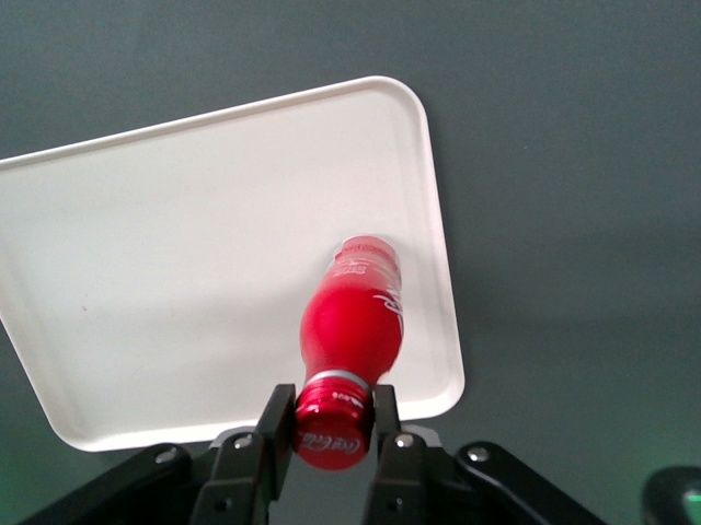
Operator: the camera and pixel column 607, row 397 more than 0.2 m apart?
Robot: yes
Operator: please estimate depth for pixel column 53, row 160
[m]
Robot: 0.320 m
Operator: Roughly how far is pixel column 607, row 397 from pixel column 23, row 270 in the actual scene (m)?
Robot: 0.495 m
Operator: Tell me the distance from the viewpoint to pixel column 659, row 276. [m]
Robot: 0.311 m
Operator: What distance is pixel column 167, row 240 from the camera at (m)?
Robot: 0.331 m
